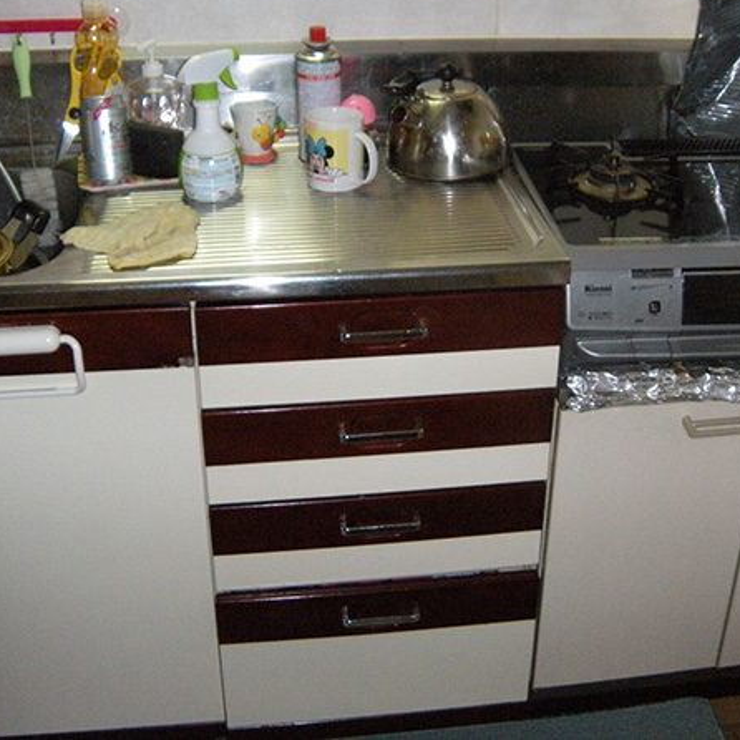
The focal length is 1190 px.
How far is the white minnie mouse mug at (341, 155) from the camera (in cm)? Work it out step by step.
Edges: (340, 106), (340, 193)
True span: about 12.7 cm
Span in the image = 193 - 106 = 87 px
Depth = focal length * true span / span in the image = 1190 * 12.7 / 87 = 173.7 cm
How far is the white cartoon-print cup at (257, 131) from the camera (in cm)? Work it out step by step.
Edges: (257, 99), (257, 164)
True span: about 10.0 cm
Span in the image = 164 - 99 = 65 px
Depth = focal length * true span / span in the image = 1190 * 10.0 / 65 = 183.1 cm
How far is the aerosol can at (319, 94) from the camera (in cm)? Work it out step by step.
Edges: (322, 25), (302, 161)
True span: about 20.6 cm
Span in the image = sqrt((322 - 302)^2 + (161 - 25)^2) = 137 px
Depth = focal length * true span / span in the image = 1190 * 20.6 / 137 = 178.9 cm
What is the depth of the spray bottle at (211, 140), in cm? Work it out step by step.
Edges: (211, 52), (211, 206)
True span: about 21.5 cm
Span in the image = 206 - 52 = 154 px
Depth = focal length * true span / span in the image = 1190 * 21.5 / 154 = 166.1 cm
